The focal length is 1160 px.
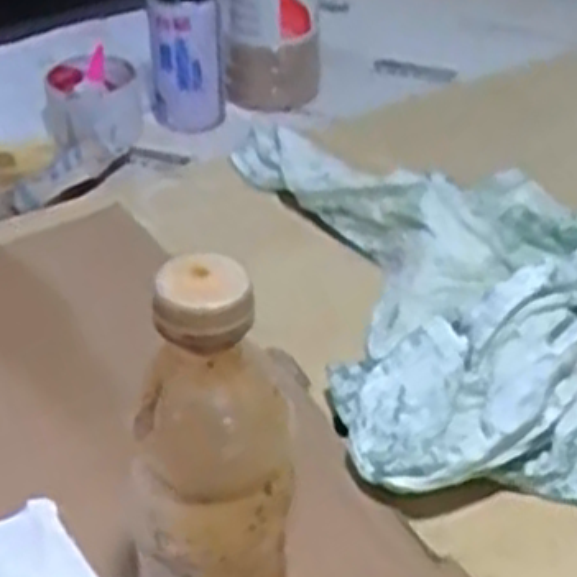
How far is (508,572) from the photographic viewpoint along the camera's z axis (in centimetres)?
60.9

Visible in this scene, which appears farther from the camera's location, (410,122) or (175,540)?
(410,122)

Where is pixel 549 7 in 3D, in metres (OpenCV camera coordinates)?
(0.276, -0.296, 1.253)

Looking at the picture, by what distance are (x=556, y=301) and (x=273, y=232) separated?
0.268 m

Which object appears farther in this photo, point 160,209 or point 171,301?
point 160,209

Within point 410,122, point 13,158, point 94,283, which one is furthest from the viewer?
point 410,122

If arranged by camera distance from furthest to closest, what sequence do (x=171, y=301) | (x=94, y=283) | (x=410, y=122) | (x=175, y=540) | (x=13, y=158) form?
(x=410, y=122) → (x=13, y=158) → (x=94, y=283) → (x=175, y=540) → (x=171, y=301)

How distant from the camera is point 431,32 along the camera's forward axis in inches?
48.15

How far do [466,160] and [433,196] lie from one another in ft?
0.670

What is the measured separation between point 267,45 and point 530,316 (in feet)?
1.458

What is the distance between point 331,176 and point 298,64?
0.751 ft

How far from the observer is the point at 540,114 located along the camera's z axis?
102.9 cm

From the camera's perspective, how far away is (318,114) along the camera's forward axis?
1.118 m

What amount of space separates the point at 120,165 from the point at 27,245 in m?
0.157

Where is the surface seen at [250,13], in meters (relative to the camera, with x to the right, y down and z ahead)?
(-0.033, -0.238, 1.021)

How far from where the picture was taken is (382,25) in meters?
1.229

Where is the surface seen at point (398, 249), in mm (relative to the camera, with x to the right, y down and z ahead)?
(78, -28, 826)

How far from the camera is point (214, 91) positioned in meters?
1.050

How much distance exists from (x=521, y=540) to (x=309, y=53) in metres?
0.586

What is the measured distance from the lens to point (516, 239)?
2.696 ft

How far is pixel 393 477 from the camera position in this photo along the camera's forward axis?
2.045 ft

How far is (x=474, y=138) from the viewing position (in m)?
1.027

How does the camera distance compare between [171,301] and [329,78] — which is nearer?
[171,301]
